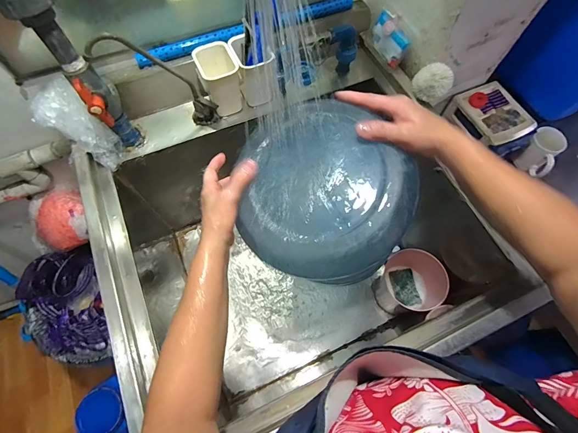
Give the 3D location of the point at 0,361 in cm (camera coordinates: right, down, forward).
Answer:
(-110.0, 55.4, 117.3)

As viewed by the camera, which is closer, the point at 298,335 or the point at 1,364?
the point at 298,335

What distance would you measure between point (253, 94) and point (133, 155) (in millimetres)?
278

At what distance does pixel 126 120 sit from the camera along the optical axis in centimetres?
59.2

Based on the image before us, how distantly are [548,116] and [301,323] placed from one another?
1.050 meters

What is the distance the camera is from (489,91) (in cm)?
78.8

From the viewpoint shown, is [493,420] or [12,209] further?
[12,209]

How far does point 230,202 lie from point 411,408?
29.1 centimetres

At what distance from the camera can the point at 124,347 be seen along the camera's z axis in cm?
46.1

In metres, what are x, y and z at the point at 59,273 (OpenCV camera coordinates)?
(-0.614, 0.153, 0.821)

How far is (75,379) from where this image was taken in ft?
3.918

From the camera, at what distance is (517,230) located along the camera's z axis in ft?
1.169

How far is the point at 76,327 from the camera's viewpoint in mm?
773

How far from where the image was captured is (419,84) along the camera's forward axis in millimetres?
608

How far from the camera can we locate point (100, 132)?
0.582m

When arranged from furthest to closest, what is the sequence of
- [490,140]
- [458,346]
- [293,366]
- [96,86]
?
[293,366]
[490,140]
[96,86]
[458,346]

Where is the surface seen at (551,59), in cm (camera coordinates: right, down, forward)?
(77.3, -46.3, 90.4)

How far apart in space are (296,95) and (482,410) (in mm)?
641

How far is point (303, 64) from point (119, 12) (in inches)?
14.24

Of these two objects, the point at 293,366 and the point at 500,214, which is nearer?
the point at 500,214

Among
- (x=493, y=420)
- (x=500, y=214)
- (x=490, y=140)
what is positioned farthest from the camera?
(x=490, y=140)

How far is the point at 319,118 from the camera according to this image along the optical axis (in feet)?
1.400

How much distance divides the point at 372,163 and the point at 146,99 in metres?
0.503
